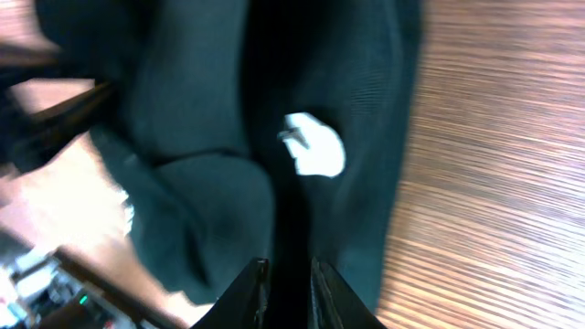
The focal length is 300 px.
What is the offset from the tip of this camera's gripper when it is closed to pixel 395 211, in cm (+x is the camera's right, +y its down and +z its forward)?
(5.7, -0.9, 6.4)

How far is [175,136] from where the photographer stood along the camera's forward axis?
0.206 metres

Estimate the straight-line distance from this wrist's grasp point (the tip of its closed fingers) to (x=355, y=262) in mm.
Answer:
99

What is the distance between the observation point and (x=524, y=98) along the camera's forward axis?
0.113m

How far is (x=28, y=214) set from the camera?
51.8 centimetres

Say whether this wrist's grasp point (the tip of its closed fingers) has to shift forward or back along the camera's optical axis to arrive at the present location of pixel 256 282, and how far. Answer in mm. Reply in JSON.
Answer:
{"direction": "back", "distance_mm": 19}

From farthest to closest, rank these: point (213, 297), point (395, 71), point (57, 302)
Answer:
point (57, 302) → point (213, 297) → point (395, 71)

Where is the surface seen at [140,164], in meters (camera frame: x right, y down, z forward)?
(-0.119, 0.001, 0.236)

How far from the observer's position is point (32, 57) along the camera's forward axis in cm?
15.6

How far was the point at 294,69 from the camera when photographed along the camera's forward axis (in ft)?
0.498

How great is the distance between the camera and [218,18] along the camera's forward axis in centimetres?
15.8

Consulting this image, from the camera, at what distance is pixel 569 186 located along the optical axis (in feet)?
0.383

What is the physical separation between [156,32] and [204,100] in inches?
2.14

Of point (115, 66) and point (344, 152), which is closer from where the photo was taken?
point (344, 152)

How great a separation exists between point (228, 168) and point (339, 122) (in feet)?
0.269

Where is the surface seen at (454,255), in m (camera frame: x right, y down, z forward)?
(0.085, 0.047, 0.151)

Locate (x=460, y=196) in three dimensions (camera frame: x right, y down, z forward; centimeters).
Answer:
(8.0, 1.6, 13.9)

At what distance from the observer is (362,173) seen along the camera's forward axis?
15.6 centimetres

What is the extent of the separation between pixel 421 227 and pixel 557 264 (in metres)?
0.056

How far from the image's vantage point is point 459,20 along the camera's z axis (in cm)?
11.4

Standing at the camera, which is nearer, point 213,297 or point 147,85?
point 147,85

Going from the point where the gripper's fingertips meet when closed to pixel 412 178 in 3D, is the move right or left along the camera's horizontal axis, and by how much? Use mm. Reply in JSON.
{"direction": "right", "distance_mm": 61}

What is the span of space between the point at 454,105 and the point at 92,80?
0.207 metres

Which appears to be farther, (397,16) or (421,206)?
(421,206)

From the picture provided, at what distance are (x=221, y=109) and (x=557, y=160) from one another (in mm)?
162

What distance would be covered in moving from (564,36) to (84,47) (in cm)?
25.5

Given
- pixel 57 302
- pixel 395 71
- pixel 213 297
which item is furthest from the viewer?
pixel 57 302
